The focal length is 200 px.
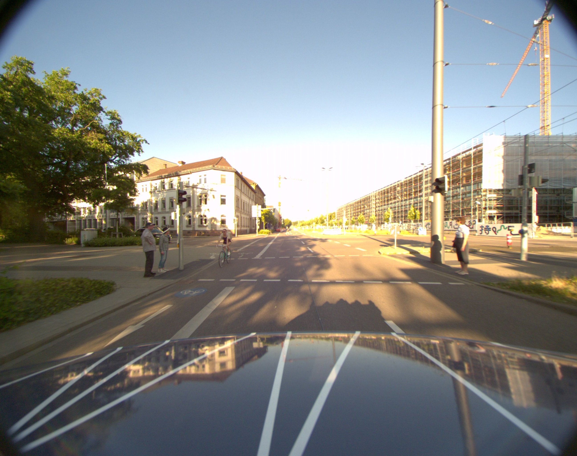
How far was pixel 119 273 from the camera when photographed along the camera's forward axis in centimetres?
764

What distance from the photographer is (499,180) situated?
148 ft

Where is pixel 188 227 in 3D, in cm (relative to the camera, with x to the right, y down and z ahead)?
(-1946, -57, 3910)

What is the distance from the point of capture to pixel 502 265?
733cm

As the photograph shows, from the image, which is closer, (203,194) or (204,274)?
(204,274)

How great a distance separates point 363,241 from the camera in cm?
1958

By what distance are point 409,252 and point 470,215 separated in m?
53.4

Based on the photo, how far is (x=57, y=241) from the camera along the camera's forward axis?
73.2 ft

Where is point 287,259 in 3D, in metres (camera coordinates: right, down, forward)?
(-0.08, 1.51, 10.53)

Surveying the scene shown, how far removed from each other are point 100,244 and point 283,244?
14.9m

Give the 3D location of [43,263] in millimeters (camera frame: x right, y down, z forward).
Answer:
(-11199, 1528, 9237)

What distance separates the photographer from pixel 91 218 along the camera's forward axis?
55.4 meters

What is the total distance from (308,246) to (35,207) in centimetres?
3062

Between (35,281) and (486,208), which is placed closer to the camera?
(35,281)

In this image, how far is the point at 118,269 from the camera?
824cm

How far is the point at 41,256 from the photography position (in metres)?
11.8

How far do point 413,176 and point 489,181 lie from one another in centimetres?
3107

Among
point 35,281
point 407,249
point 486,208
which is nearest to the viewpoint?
point 35,281

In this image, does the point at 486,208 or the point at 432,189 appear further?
the point at 486,208

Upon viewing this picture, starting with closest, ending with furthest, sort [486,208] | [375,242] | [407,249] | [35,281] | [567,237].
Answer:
1. [35,281]
2. [407,249]
3. [375,242]
4. [567,237]
5. [486,208]

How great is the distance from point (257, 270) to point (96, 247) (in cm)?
1632

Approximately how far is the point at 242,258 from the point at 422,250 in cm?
1008

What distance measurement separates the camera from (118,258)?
35.8 feet
